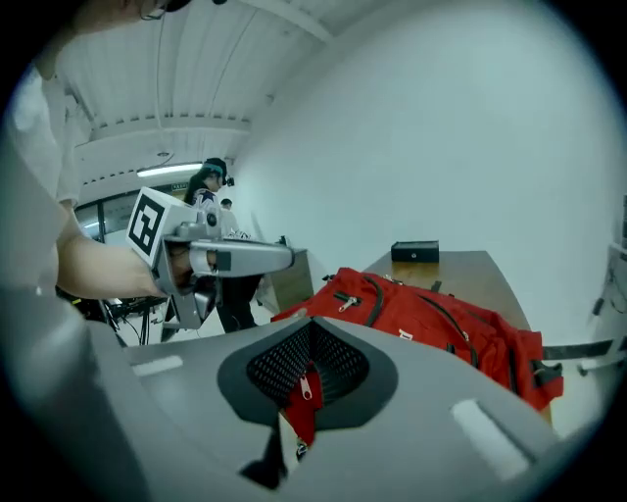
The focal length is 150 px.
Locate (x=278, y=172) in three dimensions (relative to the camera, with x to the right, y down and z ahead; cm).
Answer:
(-44.2, -94.1, 171.1)

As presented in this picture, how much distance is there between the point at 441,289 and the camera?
385mm

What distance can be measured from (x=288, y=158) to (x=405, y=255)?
5.045ft

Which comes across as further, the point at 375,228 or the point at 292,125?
the point at 292,125

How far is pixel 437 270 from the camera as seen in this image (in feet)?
1.688

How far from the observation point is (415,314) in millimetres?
197

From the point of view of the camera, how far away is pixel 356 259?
119.5 centimetres

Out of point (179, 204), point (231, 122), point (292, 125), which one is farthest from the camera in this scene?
point (231, 122)

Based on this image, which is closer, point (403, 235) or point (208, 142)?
point (403, 235)

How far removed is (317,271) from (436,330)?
4.706 feet

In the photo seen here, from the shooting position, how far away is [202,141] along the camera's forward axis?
2.094 m

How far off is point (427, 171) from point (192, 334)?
2700mm

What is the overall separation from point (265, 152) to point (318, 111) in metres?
1.077

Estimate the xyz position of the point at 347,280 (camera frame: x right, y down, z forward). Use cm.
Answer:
(7.2, 7.3, 31.2)

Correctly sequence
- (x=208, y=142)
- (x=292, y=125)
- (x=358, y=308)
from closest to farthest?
(x=358, y=308)
(x=292, y=125)
(x=208, y=142)

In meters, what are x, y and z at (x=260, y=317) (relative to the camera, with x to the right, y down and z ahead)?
(-0.678, 0.881, 1.698)

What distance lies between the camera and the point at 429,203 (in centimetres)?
70.6

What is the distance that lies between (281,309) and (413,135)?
180.3 cm

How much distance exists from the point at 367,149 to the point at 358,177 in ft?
0.702

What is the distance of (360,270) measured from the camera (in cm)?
118.8

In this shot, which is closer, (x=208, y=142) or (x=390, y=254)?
(x=390, y=254)

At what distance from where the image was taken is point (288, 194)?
1.668 m

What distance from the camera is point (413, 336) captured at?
6.62 inches
